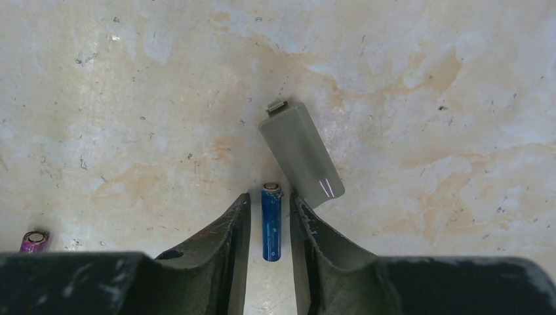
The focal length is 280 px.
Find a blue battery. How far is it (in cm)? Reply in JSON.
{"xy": [271, 193], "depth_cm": 14.2}
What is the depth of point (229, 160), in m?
0.14
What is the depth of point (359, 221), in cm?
15.9
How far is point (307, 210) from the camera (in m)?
0.11
